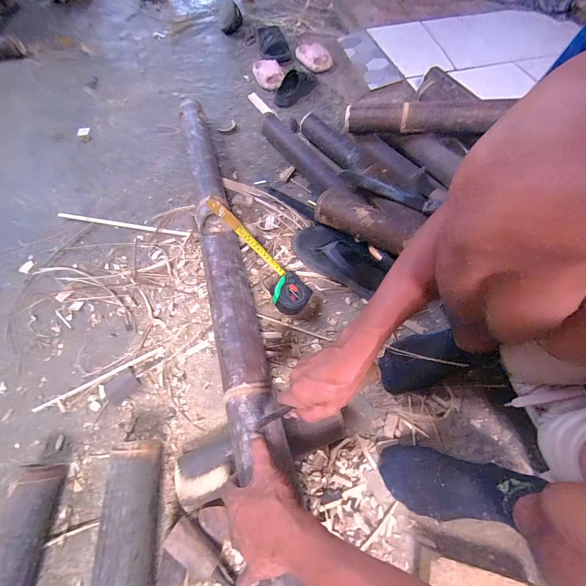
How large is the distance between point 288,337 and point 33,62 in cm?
146.5

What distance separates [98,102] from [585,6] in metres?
1.95

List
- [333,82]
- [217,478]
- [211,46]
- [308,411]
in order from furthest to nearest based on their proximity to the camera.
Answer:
[211,46]
[333,82]
[217,478]
[308,411]

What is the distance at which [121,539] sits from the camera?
0.37 meters

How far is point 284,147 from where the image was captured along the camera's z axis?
81.1 cm

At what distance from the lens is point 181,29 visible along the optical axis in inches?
45.49

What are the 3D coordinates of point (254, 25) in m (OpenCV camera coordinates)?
(-0.168, -1.154, 1.174)

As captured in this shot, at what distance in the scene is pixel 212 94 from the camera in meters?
0.99

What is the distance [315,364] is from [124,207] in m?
0.72

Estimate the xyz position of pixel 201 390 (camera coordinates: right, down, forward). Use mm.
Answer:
(-178, 190, 531)

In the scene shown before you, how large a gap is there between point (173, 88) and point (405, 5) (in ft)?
3.45

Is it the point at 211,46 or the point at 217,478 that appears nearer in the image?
the point at 217,478

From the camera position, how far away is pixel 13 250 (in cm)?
68.7

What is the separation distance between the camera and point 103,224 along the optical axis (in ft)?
2.36

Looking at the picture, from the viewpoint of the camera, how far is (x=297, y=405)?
1.126ft

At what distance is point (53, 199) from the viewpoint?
760 millimetres

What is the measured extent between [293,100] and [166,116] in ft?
1.45

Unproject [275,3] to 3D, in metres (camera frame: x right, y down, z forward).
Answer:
(-0.086, -1.374, 1.294)

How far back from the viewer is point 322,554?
0.844ft

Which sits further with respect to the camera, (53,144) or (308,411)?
(53,144)

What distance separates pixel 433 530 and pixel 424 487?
0.238 ft

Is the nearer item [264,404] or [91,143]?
[264,404]

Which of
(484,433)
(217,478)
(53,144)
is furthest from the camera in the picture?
(53,144)
